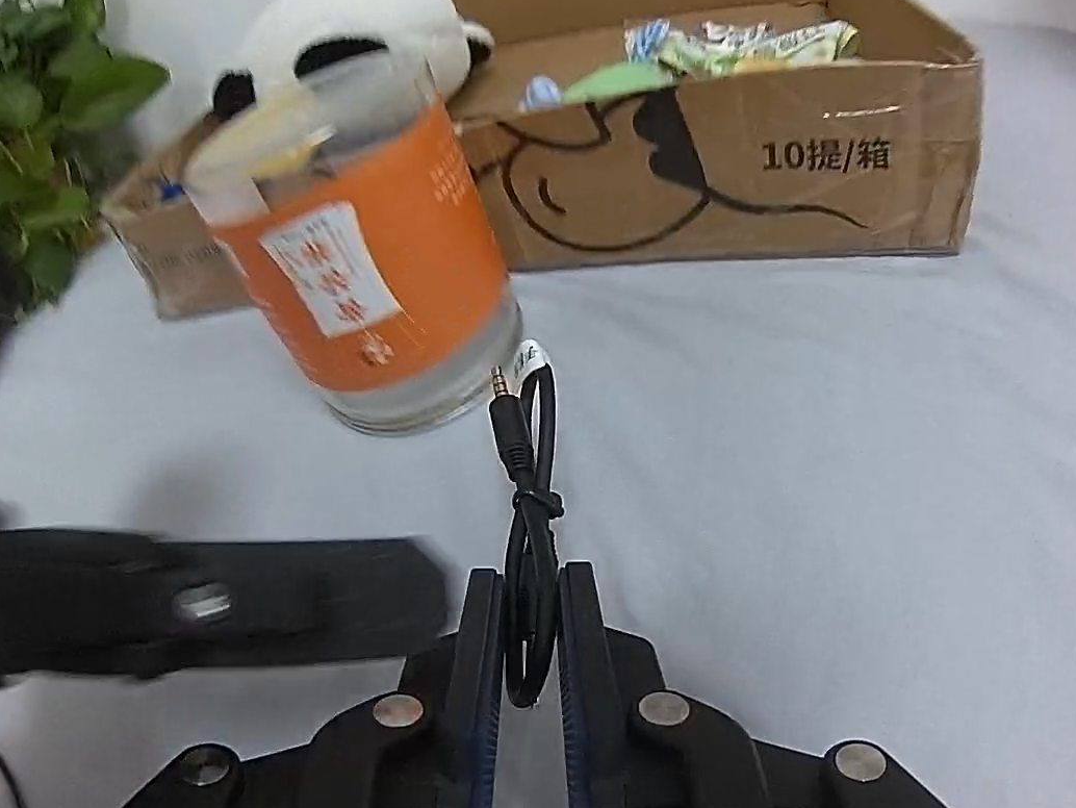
- Which object has the greater depth, the panda plush or the green leafy plant?
1: the panda plush
2: the green leafy plant
- 2
- Would a 9.5cm slot accommodate the orange label widthwise?
1: Yes
2: No
- 1
